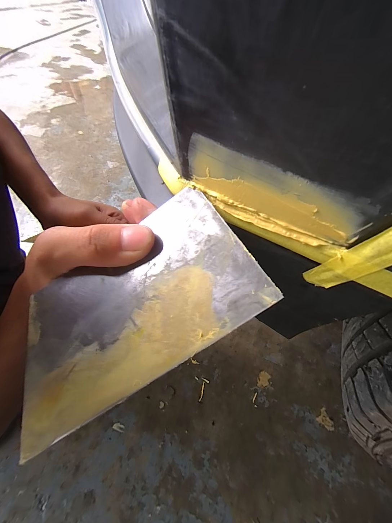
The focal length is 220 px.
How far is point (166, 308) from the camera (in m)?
0.11
